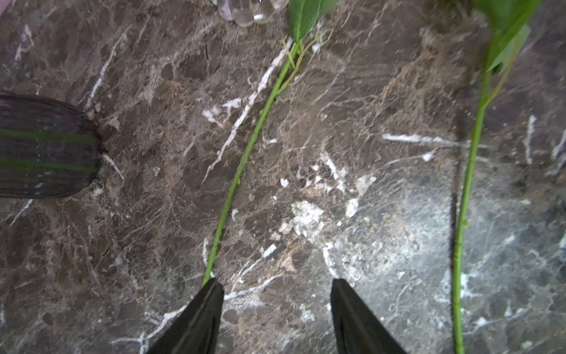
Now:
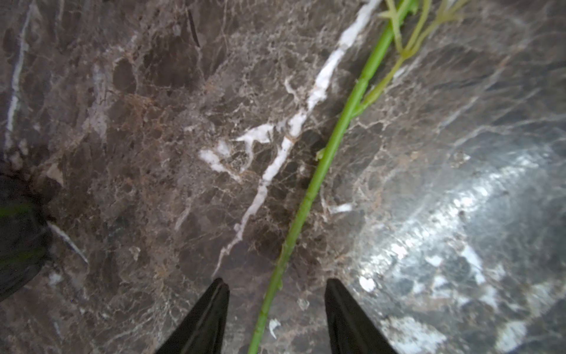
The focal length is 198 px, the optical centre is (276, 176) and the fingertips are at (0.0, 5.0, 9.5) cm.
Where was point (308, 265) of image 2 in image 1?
[255, 173]
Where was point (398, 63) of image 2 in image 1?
[293, 73]
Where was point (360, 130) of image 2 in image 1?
[280, 102]
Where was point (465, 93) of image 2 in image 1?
[323, 88]
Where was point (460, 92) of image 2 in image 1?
[321, 87]
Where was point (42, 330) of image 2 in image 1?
[77, 233]
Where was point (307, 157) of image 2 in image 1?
[256, 114]
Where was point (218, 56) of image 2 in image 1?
[217, 65]
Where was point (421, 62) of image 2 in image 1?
[305, 74]
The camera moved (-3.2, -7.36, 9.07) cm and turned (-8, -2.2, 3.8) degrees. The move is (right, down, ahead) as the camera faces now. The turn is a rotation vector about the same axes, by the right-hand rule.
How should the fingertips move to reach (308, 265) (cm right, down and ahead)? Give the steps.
Same point in image 1: (255, 173)
Lens distortion: small
Corrected for the turn = (255, 173) rotated by (8, 2.2, -3.8) degrees = (261, 146)
Parallax in y = 146 - 265 = -119 px
Pixels from centre = 146 - 176 = -30 px
Depth = (focal length * move down - pixels from centre * move ahead) / parallax = (198 * (-7.36) - (-30) * 9.07) / (-119) = (-1457.28 - (-272.1)) / (-119) = -1185.18 / (-119) = 10.0 cm
Right of the camera: about 1.6 cm
Down from the camera: about 4.2 cm
Offset = (right, down, depth) - fingertips = (1.6, 4.2, 10.0) - (0.0, 5.0, 9.5) = (1.6, -0.8, 0.5) cm
Would the fingertips close on that exact spot? maybe
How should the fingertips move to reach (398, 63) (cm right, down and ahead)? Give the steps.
Same point in image 1: (293, 73)
Lens distortion: small
Corrected for the turn = (293, 73) rotated by (8, 2.2, -3.8) degrees = (294, 33)
Parallax in x = 294 - 398 = -104 px
Pixels from centre = 294 - 276 = 18 px
Depth = (focal length * move right - pixels from centre * move ahead) / parallax = (198 * (-3.2) - 18 * 9.07) / (-104) = (-633.6 - 163.26) / (-104) = -796.86 / (-104) = 7.7 cm
Right of the camera: about 4.7 cm
Down from the camera: about -4.1 cm
Offset = (right, down, depth) - fingertips = (4.7, -4.1, 7.7) - (0.0, 5.0, 9.5) = (4.7, -9.1, -1.8) cm
Would the fingertips close on that exact spot? no
